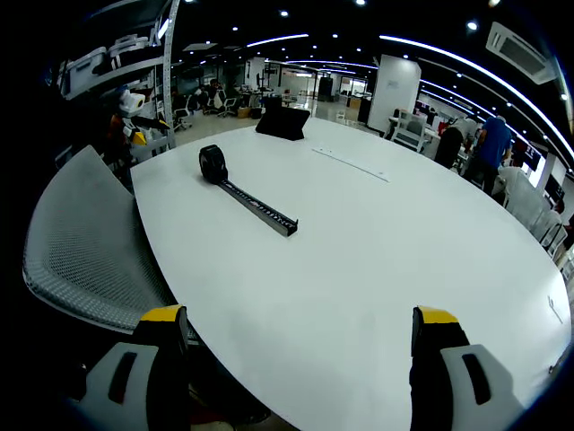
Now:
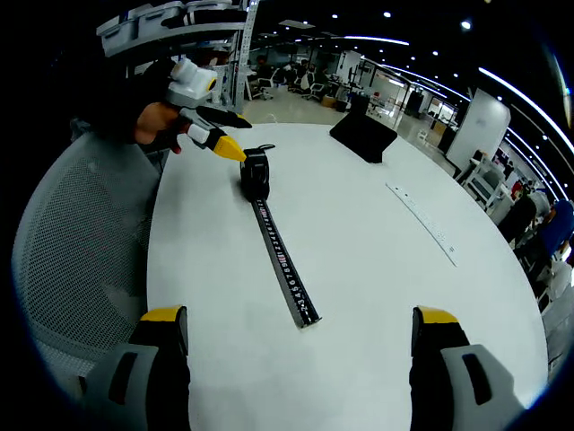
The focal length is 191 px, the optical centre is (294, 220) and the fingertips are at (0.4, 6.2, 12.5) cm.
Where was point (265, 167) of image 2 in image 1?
[221, 155]
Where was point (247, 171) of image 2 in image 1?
[209, 162]
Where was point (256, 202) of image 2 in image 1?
[221, 183]
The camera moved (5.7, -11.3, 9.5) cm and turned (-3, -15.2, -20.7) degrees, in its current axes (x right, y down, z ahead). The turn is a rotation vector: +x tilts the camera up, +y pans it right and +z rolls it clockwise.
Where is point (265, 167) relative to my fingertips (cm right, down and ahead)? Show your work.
In image 1: (221, 155)
Lens distortion: too large to triangulate
Depth ≈ 32.4 cm
Right of the camera ≈ -5.1 cm
Down from the camera ≈ -9.4 cm
From the fingertips = (right, down, depth) - fingertips = (-5.1, -9.4, 32.4) - (0.4, 6.2, 12.5) = (-5.5, -15.6, 19.9) cm
Between the fingers? no
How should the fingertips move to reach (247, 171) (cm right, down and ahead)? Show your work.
In image 1: (209, 162)
Lens distortion: too large to triangulate
Depth ≈ 32.3 cm
Right of the camera ≈ -8.2 cm
Down from the camera ≈ -8.6 cm
From the fingertips = (right, down, depth) - fingertips = (-8.2, -8.6, 32.3) - (0.4, 6.2, 12.5) = (-8.6, -14.8, 19.8) cm
Between the fingers? no
